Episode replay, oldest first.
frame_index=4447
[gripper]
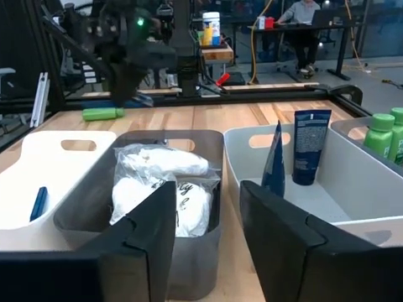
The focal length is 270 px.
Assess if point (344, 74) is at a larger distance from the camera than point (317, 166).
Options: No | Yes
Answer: Yes
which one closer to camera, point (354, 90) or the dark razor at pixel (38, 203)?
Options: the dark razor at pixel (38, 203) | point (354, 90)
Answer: the dark razor at pixel (38, 203)
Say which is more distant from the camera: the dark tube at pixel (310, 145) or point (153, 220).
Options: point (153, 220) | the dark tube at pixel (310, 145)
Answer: the dark tube at pixel (310, 145)
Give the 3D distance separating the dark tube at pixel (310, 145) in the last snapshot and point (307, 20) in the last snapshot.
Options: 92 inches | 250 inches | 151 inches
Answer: 151 inches
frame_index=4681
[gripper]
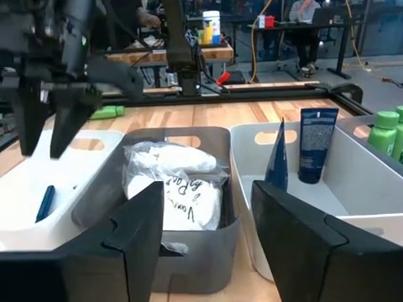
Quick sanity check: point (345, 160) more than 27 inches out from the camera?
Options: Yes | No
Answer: No
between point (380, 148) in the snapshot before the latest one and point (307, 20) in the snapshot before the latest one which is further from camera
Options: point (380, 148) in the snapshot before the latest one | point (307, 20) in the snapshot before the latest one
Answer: point (307, 20) in the snapshot before the latest one
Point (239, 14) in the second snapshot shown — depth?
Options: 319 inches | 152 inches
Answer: 152 inches
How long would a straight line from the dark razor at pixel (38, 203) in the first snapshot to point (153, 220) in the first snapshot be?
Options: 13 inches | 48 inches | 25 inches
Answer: 13 inches
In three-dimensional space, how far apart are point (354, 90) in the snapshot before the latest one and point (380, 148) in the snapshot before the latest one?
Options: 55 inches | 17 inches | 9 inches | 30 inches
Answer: 17 inches
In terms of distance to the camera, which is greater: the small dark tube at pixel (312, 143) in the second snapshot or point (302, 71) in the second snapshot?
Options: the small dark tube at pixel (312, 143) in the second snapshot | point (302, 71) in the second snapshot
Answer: point (302, 71) in the second snapshot
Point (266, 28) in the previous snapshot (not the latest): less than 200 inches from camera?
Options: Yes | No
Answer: Yes
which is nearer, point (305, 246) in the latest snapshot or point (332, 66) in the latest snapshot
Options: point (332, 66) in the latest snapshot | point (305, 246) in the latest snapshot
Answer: point (305, 246) in the latest snapshot
